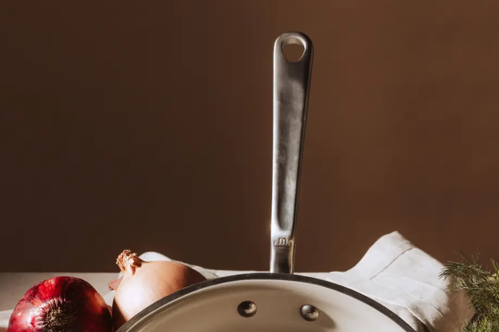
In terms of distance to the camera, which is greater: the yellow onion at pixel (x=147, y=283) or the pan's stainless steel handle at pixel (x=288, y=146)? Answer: The yellow onion
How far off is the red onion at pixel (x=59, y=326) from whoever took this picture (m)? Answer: Approximately 1.129 metres
